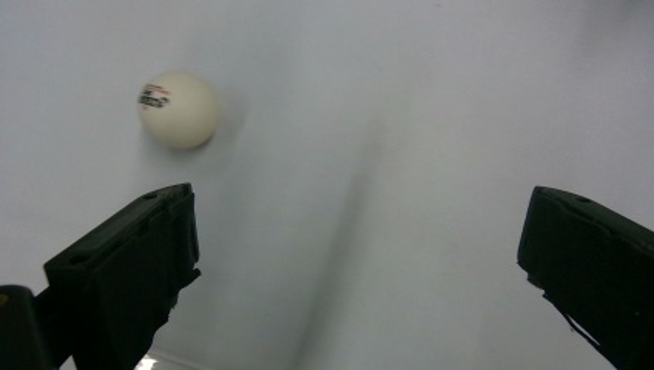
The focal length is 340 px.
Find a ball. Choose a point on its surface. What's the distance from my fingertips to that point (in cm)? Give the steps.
Where the fingertips would meet: at (355, 207), depth ≈ 11.4 cm
Ball: at (178, 99), depth ≈ 16.2 cm
Ahead = object depth − fingertip depth = 16.2 − 11.4 = 4.8 cm
Right of the fingertips ≈ -8.2 cm
Down from the fingertips ≈ -4.9 cm
Total distance = √(ahead² + right² + down²) = √(4.8² + (-8.2)² + (-4.9)²) = 10.7 cm
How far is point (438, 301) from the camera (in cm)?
18.7
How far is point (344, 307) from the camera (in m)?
0.19
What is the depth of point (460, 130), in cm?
19.6
